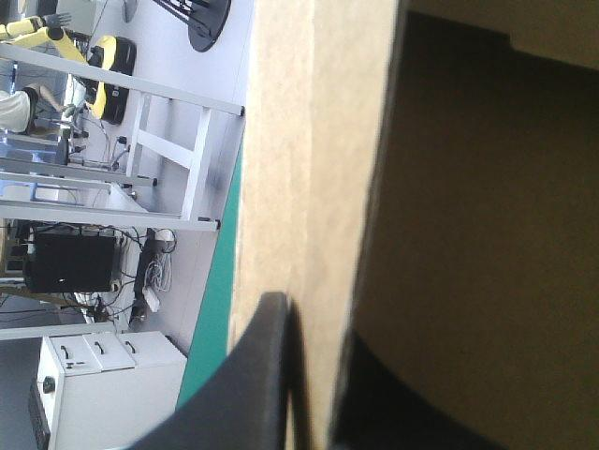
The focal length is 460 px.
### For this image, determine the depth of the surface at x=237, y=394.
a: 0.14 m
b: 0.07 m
b

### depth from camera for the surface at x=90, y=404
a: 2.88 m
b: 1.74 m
b

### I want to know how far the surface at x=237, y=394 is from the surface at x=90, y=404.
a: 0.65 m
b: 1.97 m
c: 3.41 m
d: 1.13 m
b

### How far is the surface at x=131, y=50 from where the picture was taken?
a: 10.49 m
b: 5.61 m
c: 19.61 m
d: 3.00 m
d

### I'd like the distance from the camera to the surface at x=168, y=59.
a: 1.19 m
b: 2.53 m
b

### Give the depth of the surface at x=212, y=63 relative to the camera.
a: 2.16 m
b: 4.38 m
a

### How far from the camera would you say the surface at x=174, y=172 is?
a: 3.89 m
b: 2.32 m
b

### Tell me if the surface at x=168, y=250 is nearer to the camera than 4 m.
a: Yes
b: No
a

